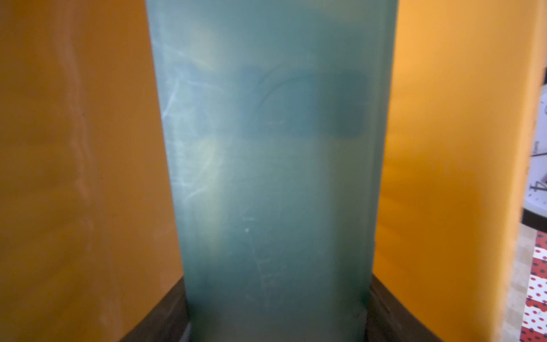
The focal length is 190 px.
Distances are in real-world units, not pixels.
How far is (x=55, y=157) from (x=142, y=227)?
0.04 meters

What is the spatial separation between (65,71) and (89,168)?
3.7 cm

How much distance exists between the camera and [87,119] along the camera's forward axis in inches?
3.17

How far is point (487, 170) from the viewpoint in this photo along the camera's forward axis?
0.209ft

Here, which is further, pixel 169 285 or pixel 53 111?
pixel 169 285

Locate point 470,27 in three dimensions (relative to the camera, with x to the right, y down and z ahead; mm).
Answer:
(62, -41, 60)

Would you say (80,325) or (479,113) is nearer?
(479,113)

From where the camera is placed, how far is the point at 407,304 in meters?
0.09

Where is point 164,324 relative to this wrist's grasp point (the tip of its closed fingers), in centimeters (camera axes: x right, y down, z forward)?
(-3.5, -0.5, -3.5)

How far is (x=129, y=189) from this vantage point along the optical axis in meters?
0.09

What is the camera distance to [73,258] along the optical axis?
0.08m

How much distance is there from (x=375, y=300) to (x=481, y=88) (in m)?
0.07

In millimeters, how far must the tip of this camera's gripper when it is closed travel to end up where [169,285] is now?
55

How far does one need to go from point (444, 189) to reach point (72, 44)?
156 millimetres

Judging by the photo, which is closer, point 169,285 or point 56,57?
point 56,57

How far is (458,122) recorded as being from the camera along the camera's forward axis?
67mm

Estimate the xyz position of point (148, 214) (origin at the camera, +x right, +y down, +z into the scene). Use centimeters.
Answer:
(-6.1, 2.1, 9.2)

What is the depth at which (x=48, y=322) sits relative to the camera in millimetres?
73

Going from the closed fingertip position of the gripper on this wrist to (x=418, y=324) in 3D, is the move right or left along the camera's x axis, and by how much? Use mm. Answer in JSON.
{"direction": "right", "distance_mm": 43}

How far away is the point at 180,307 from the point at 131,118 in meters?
0.07

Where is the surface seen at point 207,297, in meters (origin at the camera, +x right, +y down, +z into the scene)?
(-0.022, 0.039, 0.062)

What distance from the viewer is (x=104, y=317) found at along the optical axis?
0.299 feet

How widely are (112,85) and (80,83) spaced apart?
11 millimetres

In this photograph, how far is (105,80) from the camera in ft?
0.27
